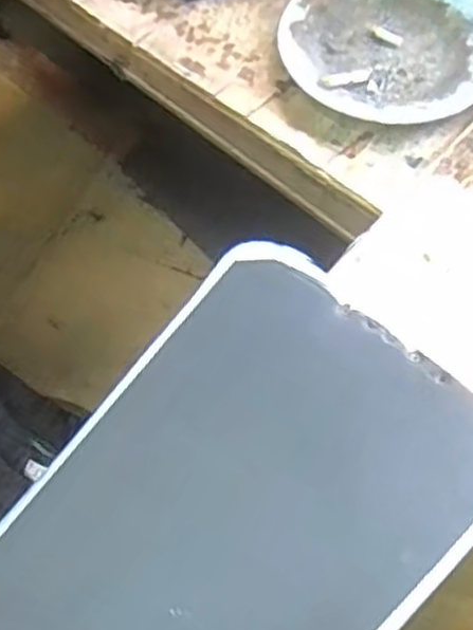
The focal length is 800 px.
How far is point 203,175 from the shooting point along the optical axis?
5.086 feet

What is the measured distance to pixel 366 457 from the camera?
0.518 m

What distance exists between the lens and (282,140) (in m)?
0.682

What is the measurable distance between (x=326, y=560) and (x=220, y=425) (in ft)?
0.355

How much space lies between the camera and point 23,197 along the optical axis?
5.296 feet

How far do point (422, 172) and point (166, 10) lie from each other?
301 mm

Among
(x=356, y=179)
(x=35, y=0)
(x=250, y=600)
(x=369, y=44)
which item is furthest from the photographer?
(x=35, y=0)

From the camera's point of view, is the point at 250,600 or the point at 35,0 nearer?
the point at 250,600

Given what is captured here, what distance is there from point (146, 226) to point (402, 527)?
3.742ft

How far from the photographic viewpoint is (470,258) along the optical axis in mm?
596

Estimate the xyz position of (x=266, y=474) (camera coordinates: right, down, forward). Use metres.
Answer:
(0.020, 0.102, 0.513)

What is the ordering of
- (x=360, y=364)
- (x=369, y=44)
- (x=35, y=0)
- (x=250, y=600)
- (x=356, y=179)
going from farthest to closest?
1. (x=35, y=0)
2. (x=369, y=44)
3. (x=356, y=179)
4. (x=360, y=364)
5. (x=250, y=600)

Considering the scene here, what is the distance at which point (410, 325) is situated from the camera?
569 mm

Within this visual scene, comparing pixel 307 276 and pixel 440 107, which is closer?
pixel 307 276

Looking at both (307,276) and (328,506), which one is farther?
(307,276)

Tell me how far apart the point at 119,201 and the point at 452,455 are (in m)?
1.175

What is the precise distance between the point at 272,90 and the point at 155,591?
437 mm

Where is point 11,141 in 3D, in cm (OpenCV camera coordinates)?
(-46.0, -35.8, 167.0)

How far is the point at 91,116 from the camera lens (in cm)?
165.1

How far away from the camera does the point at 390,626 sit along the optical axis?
46.8 centimetres

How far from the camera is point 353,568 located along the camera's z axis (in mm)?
486

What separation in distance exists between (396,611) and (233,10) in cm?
55.6

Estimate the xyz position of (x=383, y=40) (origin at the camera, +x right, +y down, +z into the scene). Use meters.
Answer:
(0.136, -0.253, 0.724)
